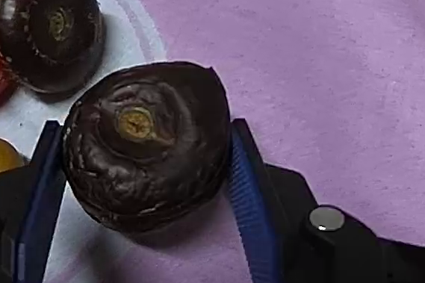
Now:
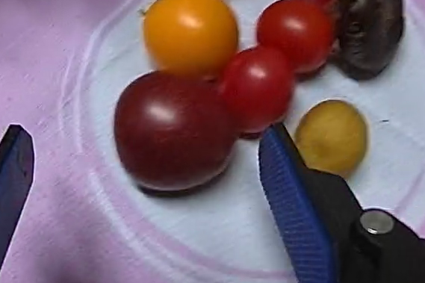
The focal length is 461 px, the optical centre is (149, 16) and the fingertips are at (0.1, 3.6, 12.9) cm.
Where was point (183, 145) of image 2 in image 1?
out of view
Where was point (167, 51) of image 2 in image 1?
out of view
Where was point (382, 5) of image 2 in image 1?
[33, 20]
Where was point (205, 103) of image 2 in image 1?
out of view
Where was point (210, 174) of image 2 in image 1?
out of view
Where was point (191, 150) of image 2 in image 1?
out of view
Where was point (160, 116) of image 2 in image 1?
out of view
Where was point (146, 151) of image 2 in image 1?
out of view
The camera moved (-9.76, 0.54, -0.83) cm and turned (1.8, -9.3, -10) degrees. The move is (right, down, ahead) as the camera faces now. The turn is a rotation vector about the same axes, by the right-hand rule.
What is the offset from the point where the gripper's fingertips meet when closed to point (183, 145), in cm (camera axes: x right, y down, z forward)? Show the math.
In image 1: out of view, so can't triangulate
Depth ≈ 12.9 cm
Right of the camera = (x - centre x) × depth / focal length = (183 - 149) × 12.9 / 461 = 1.0 cm
Down from the camera = (y - centre y) × depth / focal length = (145 - 16) × 12.9 / 461 = 3.6 cm
Offset = (right, down, depth) - fingertips = (1.0, 3.6, 12.9) - (0.1, 3.6, 12.9) = (0.9, 0.0, 0.0) cm
Would the fingertips close on that exact spot? yes
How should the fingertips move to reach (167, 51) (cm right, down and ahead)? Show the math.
In image 1: out of view, so can't triangulate
Depth ≈ 16.5 cm
Right of the camera = (x - centre x) × depth / focal length = (167 - 149) × 16.5 / 461 = 0.6 cm
Down from the camera = (y - centre y) × depth / focal length = (51 - 16) × 16.5 / 461 = 1.3 cm
Offset = (right, down, depth) - fingertips = (0.6, 1.3, 16.5) - (0.1, 3.6, 12.9) = (0.5, -2.3, 3.6) cm
Would the fingertips close on that exact spot? no
